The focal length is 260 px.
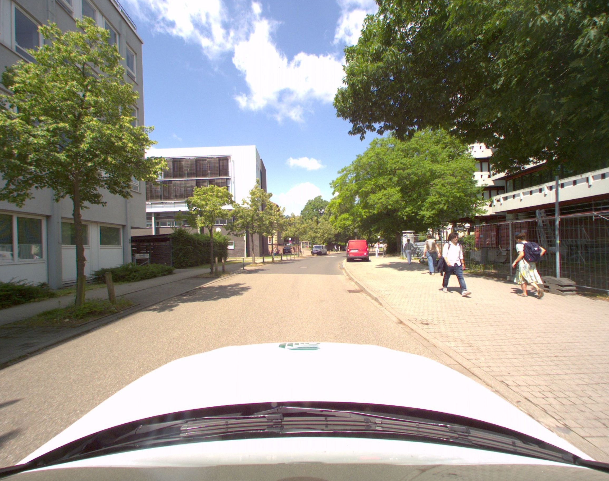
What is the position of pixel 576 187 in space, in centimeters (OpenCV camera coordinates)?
(2684, -519, 2646)

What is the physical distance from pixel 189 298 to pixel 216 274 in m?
5.98

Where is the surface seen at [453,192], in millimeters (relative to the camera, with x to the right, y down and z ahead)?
(14203, -4567, 25259)

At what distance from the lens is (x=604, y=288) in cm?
639

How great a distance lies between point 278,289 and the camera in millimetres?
9233

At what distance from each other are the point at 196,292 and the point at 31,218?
24.5 ft

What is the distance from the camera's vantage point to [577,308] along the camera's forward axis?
544 cm

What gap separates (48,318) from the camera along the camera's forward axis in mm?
5617

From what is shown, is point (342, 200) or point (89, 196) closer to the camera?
point (89, 196)

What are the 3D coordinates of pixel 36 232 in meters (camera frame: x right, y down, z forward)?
(-11.07, -0.32, 10.21)

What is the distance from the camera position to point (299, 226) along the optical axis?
120ft

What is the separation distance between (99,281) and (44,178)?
8247 millimetres

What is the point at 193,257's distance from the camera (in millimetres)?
20398

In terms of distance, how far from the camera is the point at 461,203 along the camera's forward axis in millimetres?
32553

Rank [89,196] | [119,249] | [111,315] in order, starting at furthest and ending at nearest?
[119,249] → [89,196] → [111,315]

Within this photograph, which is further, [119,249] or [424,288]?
[119,249]

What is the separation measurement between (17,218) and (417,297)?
14.2m

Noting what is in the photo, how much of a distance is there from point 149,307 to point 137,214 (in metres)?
12.0

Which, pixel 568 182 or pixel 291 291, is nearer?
pixel 291 291

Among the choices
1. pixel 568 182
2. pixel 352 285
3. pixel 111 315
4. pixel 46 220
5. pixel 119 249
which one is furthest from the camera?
pixel 568 182

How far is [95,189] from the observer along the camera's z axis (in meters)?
7.29

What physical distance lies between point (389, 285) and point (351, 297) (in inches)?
74.0

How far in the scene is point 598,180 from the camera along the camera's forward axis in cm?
2453
